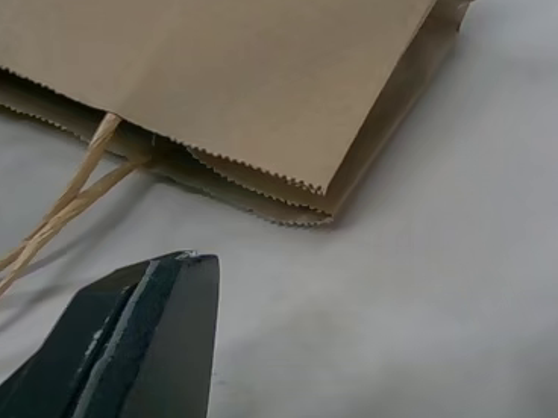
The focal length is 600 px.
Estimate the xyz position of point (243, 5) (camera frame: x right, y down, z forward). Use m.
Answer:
(-0.009, -0.052, 0.153)

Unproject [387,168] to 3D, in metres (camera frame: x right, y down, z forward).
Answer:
(0.032, -0.012, 0.175)

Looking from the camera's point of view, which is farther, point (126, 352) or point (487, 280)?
point (487, 280)

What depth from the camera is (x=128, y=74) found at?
152 millimetres

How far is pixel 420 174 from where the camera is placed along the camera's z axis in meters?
0.173

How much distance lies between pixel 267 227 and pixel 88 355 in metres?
0.099

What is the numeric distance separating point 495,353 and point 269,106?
78 millimetres

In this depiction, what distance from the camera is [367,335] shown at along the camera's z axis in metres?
0.139

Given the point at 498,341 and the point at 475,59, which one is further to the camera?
the point at 475,59

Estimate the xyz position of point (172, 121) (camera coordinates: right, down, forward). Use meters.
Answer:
(-0.025, -0.021, 0.145)

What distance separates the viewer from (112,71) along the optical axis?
0.501 ft

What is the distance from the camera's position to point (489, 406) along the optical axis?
0.410 ft

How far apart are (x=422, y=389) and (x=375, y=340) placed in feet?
0.052

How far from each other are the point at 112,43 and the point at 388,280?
9.2cm

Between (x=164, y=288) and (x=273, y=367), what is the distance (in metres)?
0.063

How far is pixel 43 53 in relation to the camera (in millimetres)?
158

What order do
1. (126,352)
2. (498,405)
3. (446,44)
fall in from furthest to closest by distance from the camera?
(446,44) → (498,405) → (126,352)

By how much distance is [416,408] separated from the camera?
0.126 metres

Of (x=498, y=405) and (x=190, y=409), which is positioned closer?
(x=190, y=409)

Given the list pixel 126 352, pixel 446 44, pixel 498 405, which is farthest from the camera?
pixel 446 44

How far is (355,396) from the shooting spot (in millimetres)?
129

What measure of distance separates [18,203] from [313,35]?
0.092m

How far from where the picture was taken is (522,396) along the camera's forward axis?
0.411 feet
